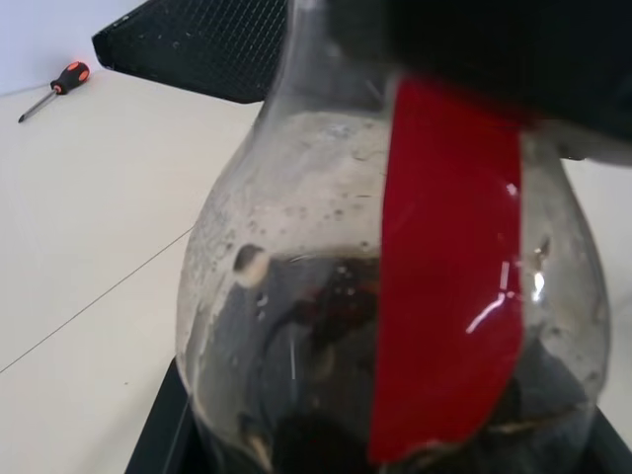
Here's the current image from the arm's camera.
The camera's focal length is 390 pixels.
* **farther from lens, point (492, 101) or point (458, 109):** point (458, 109)
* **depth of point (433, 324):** 7.2 centimetres
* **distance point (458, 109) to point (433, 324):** 4.6 centimetres
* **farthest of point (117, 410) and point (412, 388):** point (117, 410)
